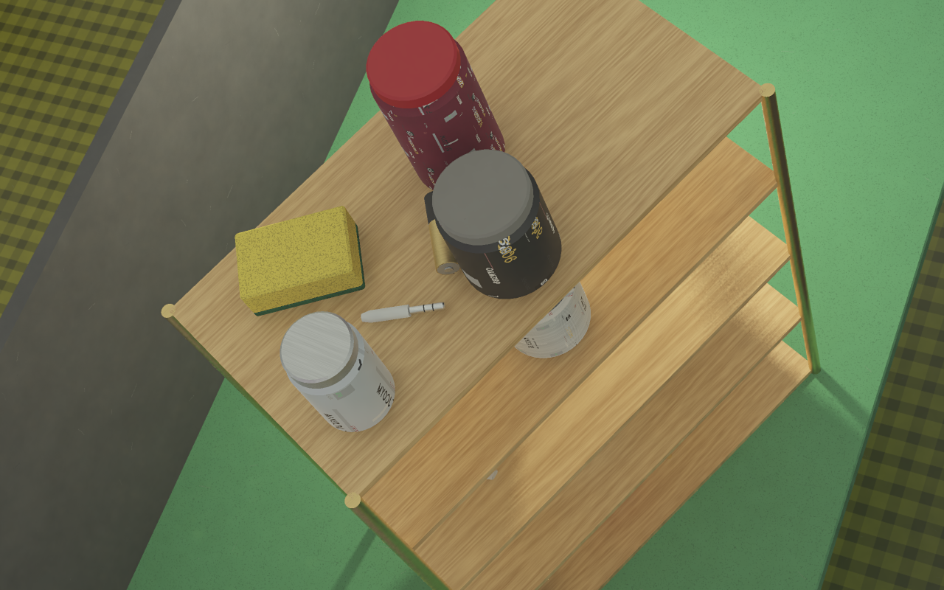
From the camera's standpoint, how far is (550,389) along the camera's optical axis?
1423 mm

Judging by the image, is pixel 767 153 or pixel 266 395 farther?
pixel 767 153

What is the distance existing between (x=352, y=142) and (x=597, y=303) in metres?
0.262

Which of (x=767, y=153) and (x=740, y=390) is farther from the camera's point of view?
(x=767, y=153)

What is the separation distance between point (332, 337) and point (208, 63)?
2.369 feet

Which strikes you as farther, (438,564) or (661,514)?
(661,514)

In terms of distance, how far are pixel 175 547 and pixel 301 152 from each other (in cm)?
52.4

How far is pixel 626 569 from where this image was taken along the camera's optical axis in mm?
1801

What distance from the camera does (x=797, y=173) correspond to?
1958 mm

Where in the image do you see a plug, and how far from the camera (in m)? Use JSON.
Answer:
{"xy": [399, 312], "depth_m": 1.313}

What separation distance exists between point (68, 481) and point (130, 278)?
0.235 meters

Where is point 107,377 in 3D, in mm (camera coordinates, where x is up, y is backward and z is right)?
(-93, -1804, -408)

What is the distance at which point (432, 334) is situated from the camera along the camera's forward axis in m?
1.308

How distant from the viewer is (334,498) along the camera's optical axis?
1.929 metres

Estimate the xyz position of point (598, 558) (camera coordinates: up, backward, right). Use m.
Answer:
(-0.295, -1.806, 0.142)

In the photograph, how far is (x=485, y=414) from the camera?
1.428m

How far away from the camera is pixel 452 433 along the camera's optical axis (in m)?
1.429

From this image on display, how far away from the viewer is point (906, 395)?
2.634m

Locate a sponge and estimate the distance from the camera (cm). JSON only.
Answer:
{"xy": [299, 261], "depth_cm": 132.6}
